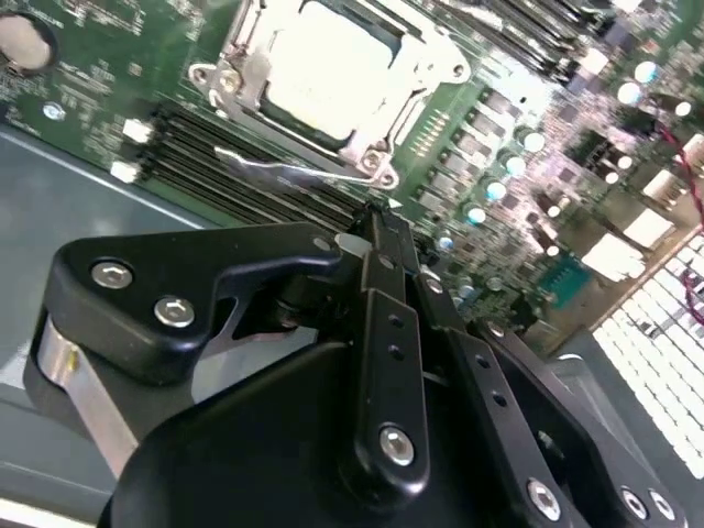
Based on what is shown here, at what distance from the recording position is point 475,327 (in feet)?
0.39

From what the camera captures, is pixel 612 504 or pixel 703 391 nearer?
pixel 612 504

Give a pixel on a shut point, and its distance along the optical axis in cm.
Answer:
[378,213], 15.8 cm

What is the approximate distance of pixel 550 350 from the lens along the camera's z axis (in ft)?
0.74

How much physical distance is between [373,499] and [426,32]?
0.568 feet

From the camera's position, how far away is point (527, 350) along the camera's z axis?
12.1cm

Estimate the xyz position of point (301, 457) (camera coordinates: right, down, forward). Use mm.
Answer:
(-7, 29, 65)

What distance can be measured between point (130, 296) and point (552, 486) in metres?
0.08

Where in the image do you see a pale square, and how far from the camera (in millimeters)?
(331, 68), 178 millimeters

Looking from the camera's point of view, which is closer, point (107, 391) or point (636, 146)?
point (107, 391)

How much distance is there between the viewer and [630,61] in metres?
0.18

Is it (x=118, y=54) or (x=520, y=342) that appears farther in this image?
(x=118, y=54)

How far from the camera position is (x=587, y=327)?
211 millimetres

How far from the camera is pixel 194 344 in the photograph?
71mm

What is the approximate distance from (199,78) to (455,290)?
0.16 meters

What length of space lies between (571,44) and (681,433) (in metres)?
0.15

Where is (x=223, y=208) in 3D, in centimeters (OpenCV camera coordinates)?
(-6.3, -2.6, 21.5)

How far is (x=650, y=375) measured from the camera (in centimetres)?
17.4

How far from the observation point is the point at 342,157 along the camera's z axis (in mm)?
198
